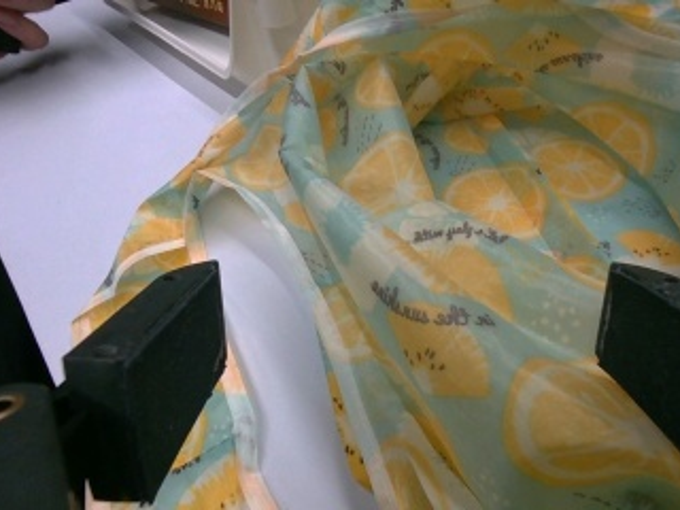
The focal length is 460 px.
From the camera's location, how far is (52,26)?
44.6 cm

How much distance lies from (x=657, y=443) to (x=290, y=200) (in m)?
0.175

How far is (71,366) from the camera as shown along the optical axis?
0.064m

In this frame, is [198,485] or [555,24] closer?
[198,485]

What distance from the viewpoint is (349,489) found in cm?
14.9

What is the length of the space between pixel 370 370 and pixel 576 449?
79 millimetres

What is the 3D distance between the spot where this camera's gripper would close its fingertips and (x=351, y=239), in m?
0.024

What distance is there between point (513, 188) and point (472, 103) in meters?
0.062

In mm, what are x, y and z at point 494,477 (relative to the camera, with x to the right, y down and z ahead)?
(34, 49, 100)

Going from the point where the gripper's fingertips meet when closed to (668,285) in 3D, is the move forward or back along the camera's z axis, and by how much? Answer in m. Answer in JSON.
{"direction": "back", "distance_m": 0.032}

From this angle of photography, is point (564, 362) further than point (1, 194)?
No

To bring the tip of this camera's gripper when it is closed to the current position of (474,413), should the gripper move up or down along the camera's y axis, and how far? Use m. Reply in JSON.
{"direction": "down", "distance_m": 0.029}

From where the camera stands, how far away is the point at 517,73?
215 mm

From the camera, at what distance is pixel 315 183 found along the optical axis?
145 mm

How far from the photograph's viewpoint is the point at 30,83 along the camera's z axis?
372mm

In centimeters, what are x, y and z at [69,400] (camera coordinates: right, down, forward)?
(-3.7, 2.0, 6.5)

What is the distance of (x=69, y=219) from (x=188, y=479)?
0.171 meters

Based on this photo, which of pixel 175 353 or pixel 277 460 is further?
pixel 277 460

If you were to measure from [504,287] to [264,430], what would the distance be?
9.8 centimetres

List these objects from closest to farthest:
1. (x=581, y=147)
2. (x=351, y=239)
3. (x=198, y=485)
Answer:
(x=351, y=239)
(x=198, y=485)
(x=581, y=147)

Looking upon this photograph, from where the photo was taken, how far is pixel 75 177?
0.928ft

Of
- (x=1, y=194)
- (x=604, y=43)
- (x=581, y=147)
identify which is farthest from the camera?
(x=1, y=194)

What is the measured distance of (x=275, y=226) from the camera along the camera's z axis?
8.38 inches

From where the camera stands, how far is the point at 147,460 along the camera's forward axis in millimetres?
68

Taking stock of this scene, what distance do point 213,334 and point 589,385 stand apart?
7.1cm

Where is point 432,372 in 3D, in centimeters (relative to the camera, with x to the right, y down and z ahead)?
(2.2, 2.8, 10.8)

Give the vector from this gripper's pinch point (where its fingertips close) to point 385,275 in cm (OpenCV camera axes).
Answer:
(-0.4, -0.1, 0.6)
